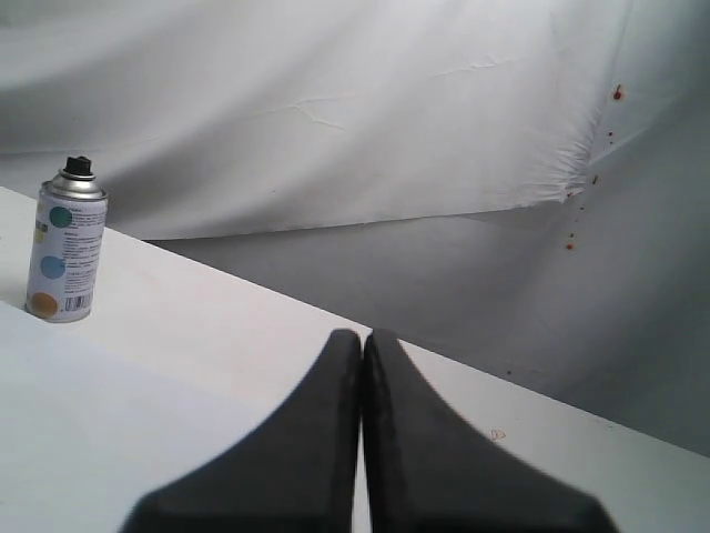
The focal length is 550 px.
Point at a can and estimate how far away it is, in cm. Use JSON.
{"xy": [66, 250], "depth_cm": 50.9}
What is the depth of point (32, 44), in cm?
108.0
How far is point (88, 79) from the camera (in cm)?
105.0
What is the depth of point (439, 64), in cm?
89.0
